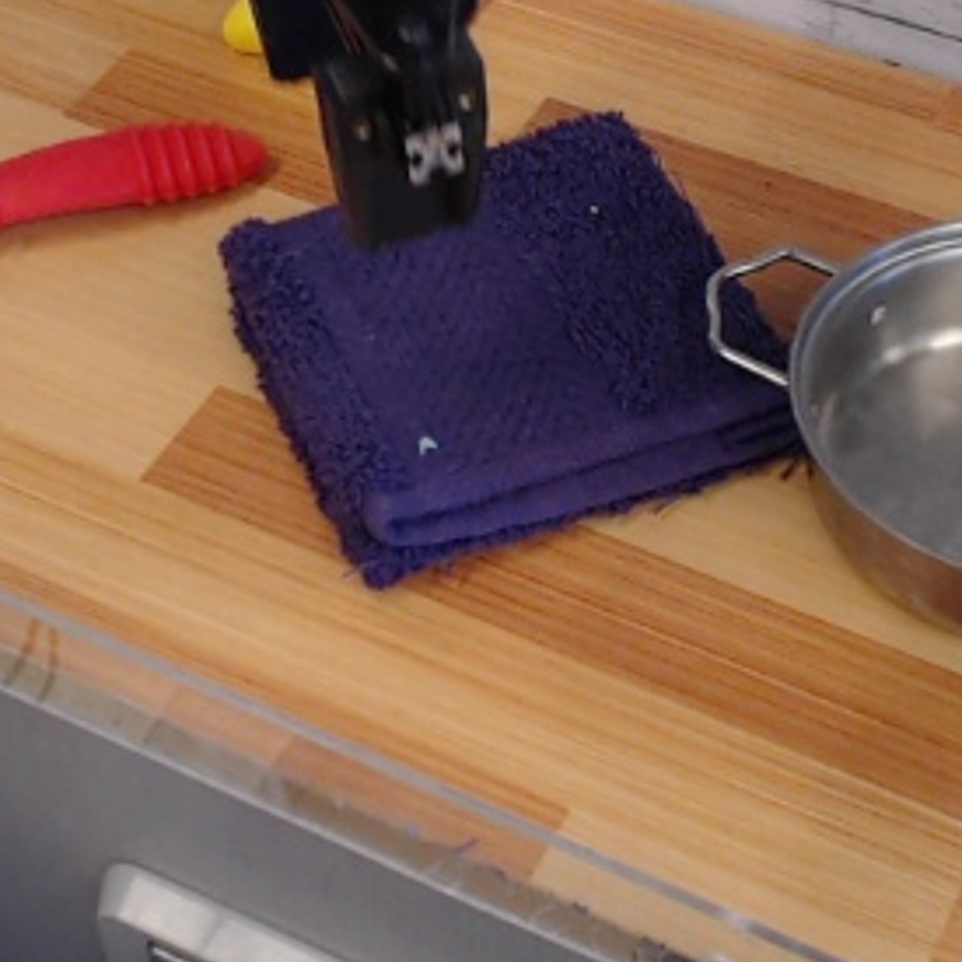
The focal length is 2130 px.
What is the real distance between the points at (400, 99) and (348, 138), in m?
0.017
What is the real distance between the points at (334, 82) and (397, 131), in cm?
1.4
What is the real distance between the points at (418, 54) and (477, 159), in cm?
4.8
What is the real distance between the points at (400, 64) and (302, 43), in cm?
8.3
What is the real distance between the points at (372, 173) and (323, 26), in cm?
7.1
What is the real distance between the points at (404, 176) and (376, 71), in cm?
3.4
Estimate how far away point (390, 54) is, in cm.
37.4
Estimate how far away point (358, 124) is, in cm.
38.1
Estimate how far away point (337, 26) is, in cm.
45.2
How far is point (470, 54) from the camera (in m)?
0.379
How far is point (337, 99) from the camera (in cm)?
38.7
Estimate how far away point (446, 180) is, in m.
0.411
